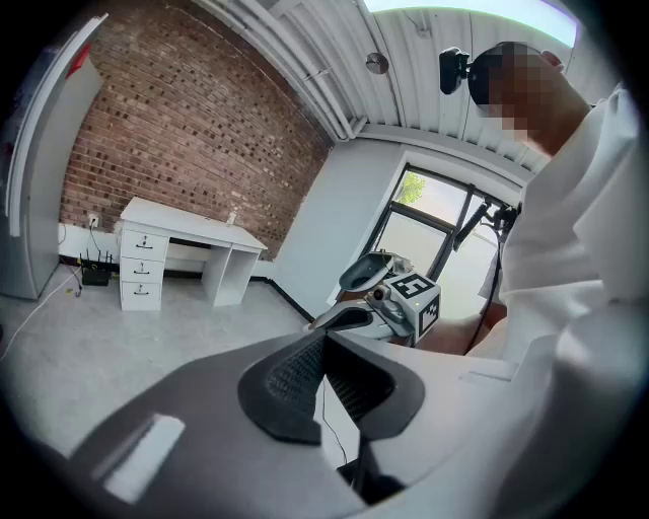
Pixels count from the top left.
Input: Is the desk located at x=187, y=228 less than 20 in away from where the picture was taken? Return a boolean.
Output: False
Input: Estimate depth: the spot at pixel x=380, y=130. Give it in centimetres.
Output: ~170.3 cm
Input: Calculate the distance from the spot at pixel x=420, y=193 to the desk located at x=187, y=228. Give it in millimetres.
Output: ~2582 mm
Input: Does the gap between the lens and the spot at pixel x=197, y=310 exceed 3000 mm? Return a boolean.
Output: False
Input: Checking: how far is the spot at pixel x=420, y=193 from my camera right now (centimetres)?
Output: ~182.2 cm
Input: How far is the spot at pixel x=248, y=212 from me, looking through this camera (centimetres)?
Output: ~177.8 cm
